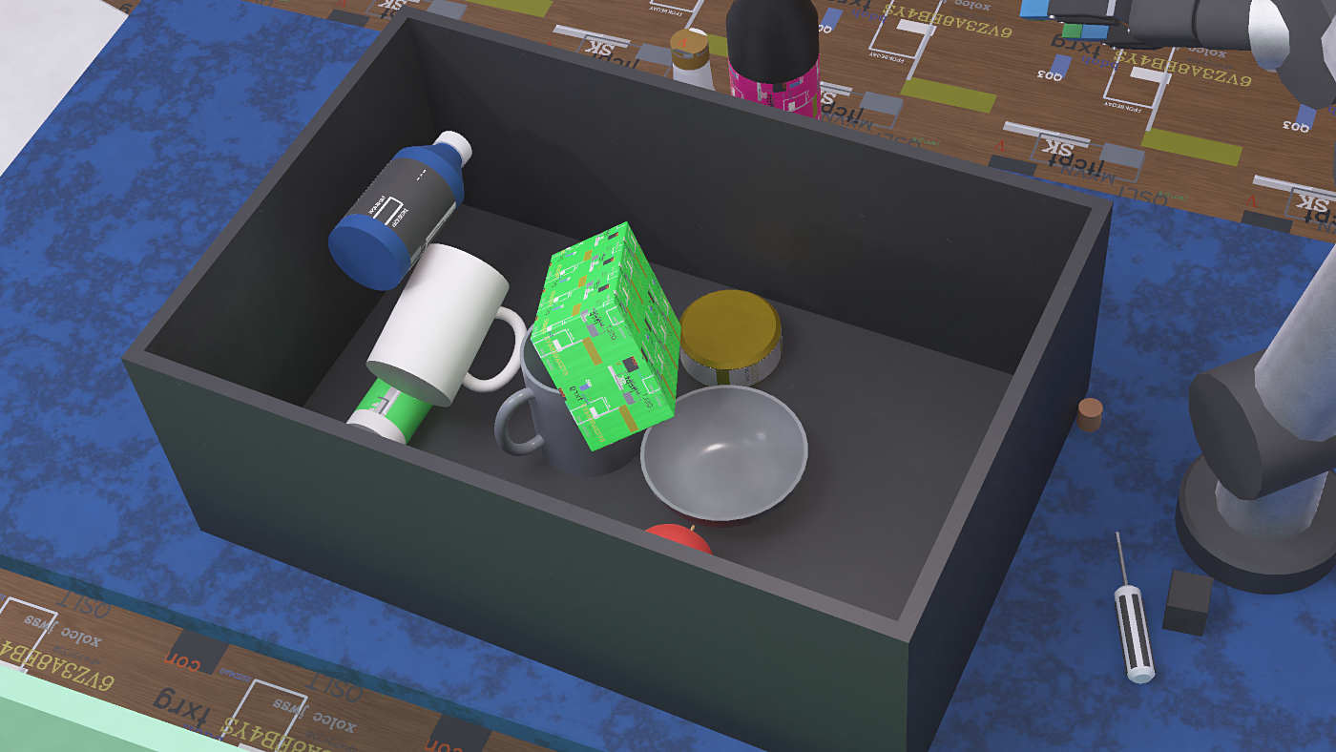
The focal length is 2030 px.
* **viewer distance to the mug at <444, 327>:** 157 cm
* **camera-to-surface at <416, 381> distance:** 157 cm
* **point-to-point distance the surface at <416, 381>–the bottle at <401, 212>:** 13 cm
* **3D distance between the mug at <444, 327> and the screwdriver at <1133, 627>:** 56 cm
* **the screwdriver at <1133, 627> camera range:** 147 cm
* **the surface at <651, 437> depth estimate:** 159 cm
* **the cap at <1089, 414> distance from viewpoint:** 159 cm
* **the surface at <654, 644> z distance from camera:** 141 cm
